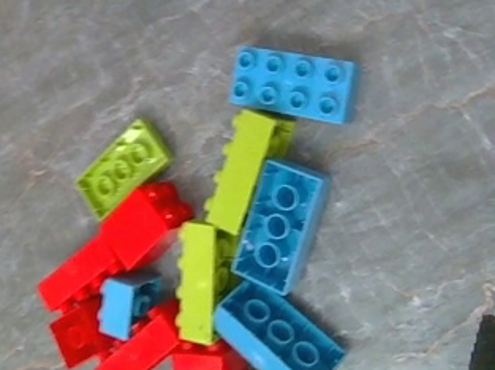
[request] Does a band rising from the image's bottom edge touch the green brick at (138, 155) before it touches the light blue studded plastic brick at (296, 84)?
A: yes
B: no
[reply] A
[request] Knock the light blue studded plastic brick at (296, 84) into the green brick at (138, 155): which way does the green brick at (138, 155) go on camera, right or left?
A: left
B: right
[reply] A
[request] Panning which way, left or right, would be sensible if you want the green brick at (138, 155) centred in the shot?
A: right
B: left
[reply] B
